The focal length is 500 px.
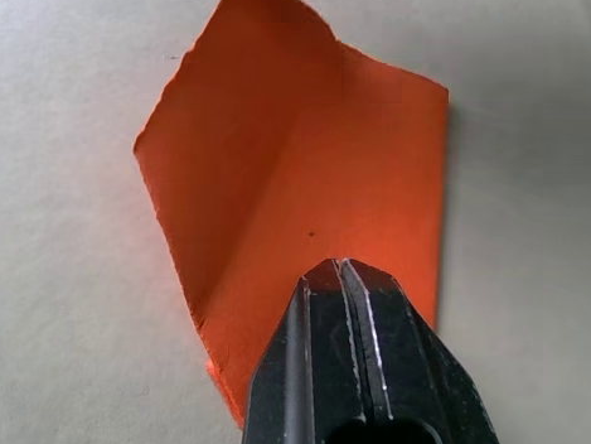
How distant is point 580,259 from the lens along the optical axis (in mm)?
120

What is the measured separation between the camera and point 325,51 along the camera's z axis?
14.6 centimetres

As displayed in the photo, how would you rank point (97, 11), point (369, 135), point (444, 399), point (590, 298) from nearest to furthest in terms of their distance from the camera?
point (444, 399) < point (590, 298) < point (369, 135) < point (97, 11)

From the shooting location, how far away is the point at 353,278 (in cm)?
8.6

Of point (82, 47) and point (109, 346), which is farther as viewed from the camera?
point (82, 47)

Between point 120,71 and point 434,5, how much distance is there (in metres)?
0.12

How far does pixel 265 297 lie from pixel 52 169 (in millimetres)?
61

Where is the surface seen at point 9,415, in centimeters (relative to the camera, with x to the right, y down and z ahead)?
(-4.9, 3.3, 8.3)

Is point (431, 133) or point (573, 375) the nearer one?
point (573, 375)

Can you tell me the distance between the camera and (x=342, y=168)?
12.5 centimetres

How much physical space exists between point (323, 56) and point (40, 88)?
0.08 meters

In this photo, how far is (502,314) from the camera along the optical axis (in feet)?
0.35

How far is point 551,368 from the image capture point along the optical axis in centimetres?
10.1

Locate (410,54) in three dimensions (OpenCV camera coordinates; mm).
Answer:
(38, -55, 165)

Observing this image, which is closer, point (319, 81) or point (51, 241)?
point (51, 241)

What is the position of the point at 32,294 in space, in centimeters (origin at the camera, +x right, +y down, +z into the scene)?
(-5.2, 1.4, 9.8)

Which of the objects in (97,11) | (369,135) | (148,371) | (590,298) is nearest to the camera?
(148,371)

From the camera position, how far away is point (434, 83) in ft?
0.50

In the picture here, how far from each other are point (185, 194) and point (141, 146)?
0.02 meters

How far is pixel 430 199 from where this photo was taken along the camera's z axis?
4.92 inches

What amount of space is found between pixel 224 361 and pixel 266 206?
37mm

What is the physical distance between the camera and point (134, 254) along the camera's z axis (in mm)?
105
